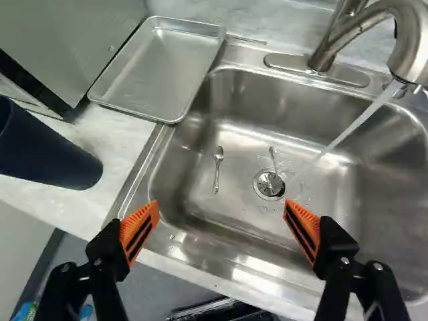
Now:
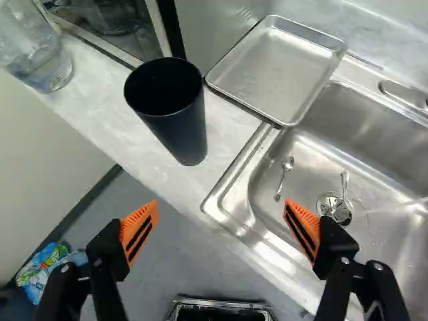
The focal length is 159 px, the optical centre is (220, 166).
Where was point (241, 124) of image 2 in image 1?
[135, 133]
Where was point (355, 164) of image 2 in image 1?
[277, 137]
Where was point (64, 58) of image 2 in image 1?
out of view
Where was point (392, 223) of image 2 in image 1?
[323, 181]
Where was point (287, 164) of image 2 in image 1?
[216, 154]
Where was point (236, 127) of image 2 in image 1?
[130, 136]
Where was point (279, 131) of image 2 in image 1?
[174, 129]
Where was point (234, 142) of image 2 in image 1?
[130, 152]
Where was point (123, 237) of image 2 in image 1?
on the gripper
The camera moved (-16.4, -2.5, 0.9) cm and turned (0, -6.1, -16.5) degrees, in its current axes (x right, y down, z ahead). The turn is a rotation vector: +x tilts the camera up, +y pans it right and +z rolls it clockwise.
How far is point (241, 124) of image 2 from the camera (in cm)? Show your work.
Match in image 1: (135, 133)
Lens distortion: small
With the camera's turn undone = (135, 133) rotated by (0, 6.1, 16.5) degrees = (167, 115)
Parallax in x = 167 - 241 = -74 px
Pixels from centre = 167 - 220 = -53 px
Depth = (focal length × move right - pixels from centre × move ahead) / parallax = (159 × (-16.4) - (-53) × 0.9) / (-74) = (-2607.6 - (-47.7)) / (-74) = -2559.9 / (-74) = 34.6 cm
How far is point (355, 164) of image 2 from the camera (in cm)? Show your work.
Match in image 1: (277, 137)
Lens distortion: small
With the camera's turn undone = (277, 137) rotated by (0, 6.1, 16.5) degrees = (303, 156)
Parallax in x = 303 - 355 = -52 px
Pixels from centre = 303 - 220 = 83 px
Depth = (focal length × move right - pixels from centre × move ahead) / parallax = (159 × (-16.4) - 83 × 0.9) / (-52) = (-2607.6 - 74.7) / (-52) = -2682.3 / (-52) = 51.6 cm
